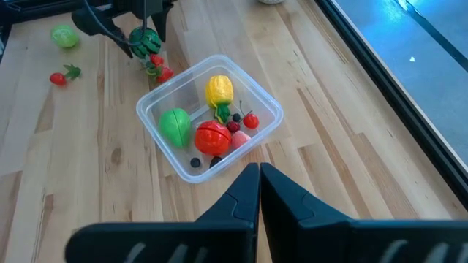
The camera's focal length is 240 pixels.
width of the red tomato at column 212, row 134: 5.3 centimeters
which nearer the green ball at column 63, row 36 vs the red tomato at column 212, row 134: the red tomato
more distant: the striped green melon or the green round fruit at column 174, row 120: the striped green melon
